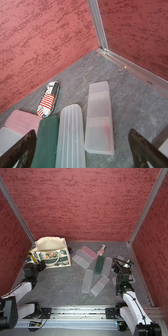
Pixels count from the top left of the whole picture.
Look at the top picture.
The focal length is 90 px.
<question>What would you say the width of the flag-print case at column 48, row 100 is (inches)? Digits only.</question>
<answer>2.5</answer>
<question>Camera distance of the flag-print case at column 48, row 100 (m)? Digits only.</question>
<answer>0.379</answer>
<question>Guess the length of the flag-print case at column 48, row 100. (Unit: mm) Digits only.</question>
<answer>156</answer>
